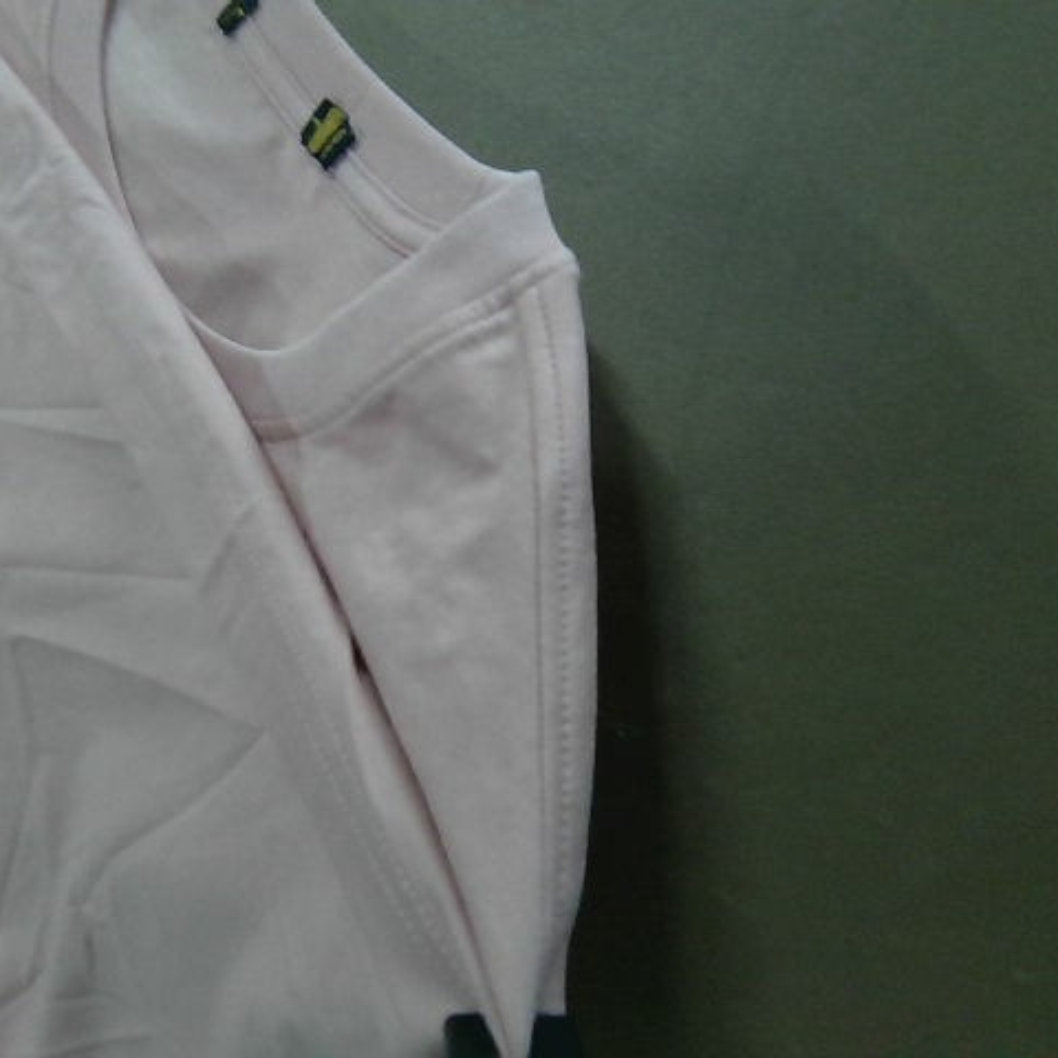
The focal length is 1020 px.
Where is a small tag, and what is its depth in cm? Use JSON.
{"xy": [325, 137], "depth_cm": 24.4}
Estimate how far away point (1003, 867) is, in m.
0.20
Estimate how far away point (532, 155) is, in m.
0.23
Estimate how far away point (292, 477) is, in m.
0.23
